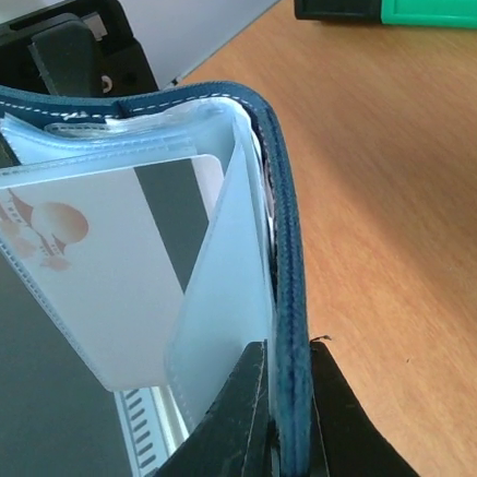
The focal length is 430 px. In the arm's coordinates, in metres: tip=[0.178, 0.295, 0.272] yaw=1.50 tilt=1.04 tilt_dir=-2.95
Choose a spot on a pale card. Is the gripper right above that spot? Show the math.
Pale card: pixel (88, 249)
Where the gripper would land: (439, 431)
Gap right in the picture: about -0.060 m
Gap up in the picture: about 0.036 m
Picture right, in the arm's axes = (cos(yaw), sin(yaw)) = (cos(1.50), sin(1.50)) = (0.071, 0.997)
Picture up, in the arm's axes = (-sin(yaw), cos(yaw)) = (-0.997, 0.071)
Move = gap right * picture right + gap up * picture up = -0.060 * (0.071, 0.997) + 0.036 * (-0.997, 0.071) = (-0.040, -0.057) m
Target = tip + move = (0.178, 0.295) + (-0.040, -0.057) = (0.138, 0.238) m
Distance to move = sqrt((-0.040)^2 + (-0.057)^2) = 0.070 m
Lined up (within 0.02 m)? 0.070 >= 0.02, so no
